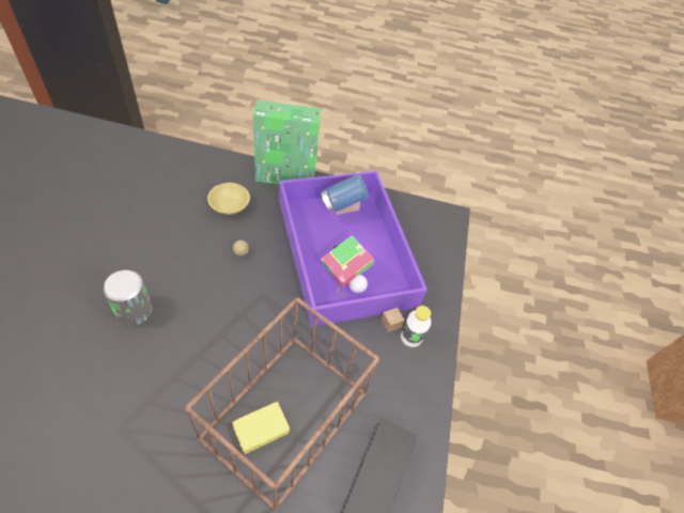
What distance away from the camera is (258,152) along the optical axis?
1261 millimetres

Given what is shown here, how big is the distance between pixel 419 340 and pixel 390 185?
1.40 meters

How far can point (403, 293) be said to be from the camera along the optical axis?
1.09 m

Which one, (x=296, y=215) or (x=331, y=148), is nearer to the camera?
(x=296, y=215)

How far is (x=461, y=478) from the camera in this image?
1612 millimetres

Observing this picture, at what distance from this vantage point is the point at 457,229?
1.32 metres

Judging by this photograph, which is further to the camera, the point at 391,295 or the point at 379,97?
the point at 379,97

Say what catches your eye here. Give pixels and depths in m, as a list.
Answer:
- can (127, 297): 0.974 m
- sponge (261, 428): 0.930 m
- jar (344, 193): 1.199 m
- box (347, 261): 1.127 m

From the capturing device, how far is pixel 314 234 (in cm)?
125.4

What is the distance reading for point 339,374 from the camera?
3.390 ft

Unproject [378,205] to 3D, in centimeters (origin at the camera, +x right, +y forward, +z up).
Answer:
(9.8, 131.8, 13.5)

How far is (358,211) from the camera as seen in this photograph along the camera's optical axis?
4.324ft

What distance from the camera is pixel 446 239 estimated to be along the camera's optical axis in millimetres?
1296

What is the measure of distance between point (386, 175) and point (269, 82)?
2.968ft

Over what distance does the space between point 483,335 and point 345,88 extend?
5.286 feet

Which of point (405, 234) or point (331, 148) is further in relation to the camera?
point (331, 148)

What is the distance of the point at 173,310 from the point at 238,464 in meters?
0.36

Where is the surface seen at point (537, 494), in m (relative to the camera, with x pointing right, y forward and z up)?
(0.632, 1.608, -0.771)
